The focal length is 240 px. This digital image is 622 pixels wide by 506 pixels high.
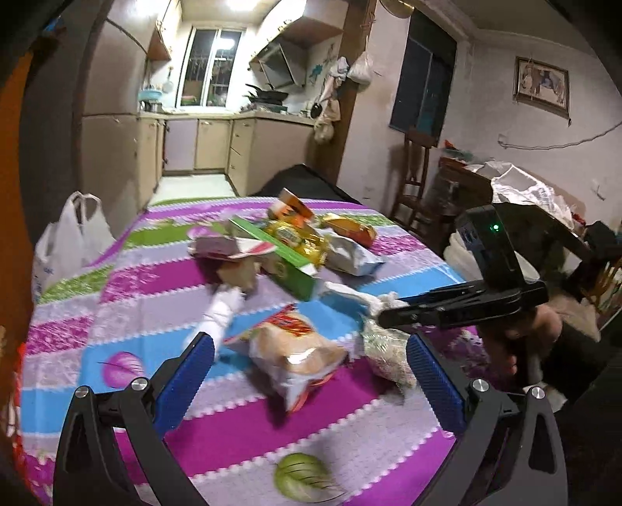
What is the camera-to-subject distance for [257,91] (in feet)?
5.716

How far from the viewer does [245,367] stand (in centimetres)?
18.2

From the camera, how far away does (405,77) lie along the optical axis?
133.2 centimetres

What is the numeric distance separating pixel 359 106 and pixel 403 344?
161.5 centimetres

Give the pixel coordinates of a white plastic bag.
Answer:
[66, 241]

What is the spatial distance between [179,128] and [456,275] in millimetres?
3082

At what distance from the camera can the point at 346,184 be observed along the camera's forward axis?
1637 millimetres

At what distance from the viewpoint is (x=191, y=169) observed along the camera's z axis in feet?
8.466

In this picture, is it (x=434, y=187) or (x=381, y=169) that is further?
(x=434, y=187)

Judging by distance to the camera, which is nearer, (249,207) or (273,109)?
(249,207)

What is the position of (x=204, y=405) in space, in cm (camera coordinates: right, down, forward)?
(-8.0, 10.5, 14.3)

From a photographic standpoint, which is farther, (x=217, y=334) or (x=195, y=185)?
(x=195, y=185)

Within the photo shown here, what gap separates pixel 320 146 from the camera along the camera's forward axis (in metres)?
1.601

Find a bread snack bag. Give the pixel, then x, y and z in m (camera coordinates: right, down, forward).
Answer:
(299, 350), at (-0.008, 0.058, 0.154)

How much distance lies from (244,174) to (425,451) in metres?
1.881

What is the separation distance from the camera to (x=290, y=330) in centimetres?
17.1

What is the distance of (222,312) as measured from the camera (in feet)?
0.667

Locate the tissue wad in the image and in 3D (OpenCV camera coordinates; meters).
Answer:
[385, 301], at (0.077, 0.038, 0.236)

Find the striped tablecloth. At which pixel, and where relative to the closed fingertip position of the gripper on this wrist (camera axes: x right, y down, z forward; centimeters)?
(163, 280), offset (-17.4, -1.6, 11.4)

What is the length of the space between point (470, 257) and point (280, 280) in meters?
0.359

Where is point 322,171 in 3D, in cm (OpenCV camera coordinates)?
(8.4, -68.4, 166.7)
